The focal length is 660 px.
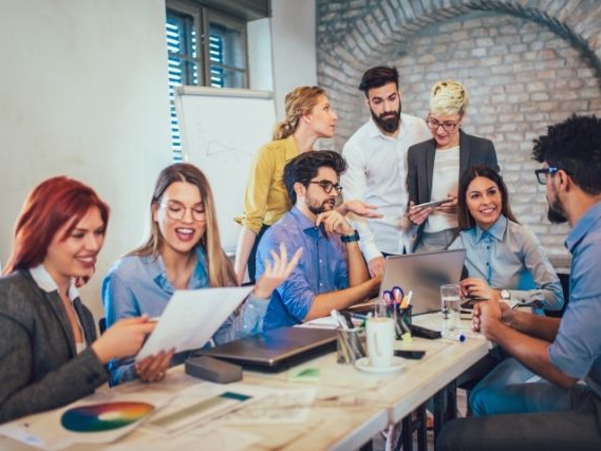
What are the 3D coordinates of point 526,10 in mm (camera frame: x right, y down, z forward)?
(1618, -1542, 4734)

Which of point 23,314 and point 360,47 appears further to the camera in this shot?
point 360,47

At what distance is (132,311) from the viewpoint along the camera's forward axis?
1876 mm

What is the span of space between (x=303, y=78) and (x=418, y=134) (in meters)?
1.97

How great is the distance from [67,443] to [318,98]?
2372 mm

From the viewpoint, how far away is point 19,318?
1.35m

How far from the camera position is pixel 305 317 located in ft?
7.38

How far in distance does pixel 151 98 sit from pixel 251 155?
73cm

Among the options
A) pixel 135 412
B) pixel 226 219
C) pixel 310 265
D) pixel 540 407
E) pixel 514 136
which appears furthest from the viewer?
pixel 514 136

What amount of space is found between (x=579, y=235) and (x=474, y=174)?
110 cm

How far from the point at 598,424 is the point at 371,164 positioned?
1923 millimetres

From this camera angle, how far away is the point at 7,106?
10.0 feet

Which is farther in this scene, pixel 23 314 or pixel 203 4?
pixel 203 4

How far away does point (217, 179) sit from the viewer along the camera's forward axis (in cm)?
401

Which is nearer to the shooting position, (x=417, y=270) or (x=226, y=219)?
(x=417, y=270)

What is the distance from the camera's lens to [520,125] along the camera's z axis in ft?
16.5

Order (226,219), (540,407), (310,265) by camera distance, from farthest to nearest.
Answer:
1. (226,219)
2. (310,265)
3. (540,407)

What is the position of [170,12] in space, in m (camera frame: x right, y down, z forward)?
(-0.85, -1.40, 4.35)

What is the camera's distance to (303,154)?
262 cm

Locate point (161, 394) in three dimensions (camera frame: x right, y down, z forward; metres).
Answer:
(-0.30, 0.36, 1.43)

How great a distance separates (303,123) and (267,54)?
1.85 metres

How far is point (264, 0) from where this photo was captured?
16.0 ft

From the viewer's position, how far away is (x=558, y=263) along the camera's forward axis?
4804mm
